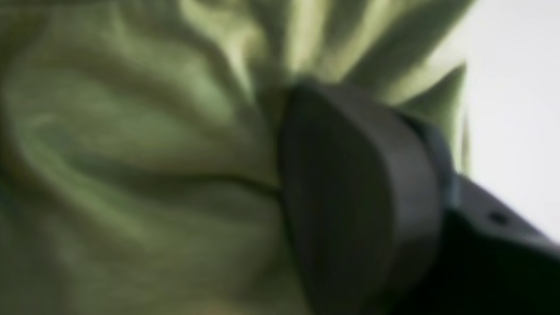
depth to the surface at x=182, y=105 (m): 0.095
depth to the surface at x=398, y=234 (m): 0.075
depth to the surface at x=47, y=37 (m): 0.092
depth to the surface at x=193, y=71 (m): 0.096
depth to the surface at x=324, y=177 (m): 0.089
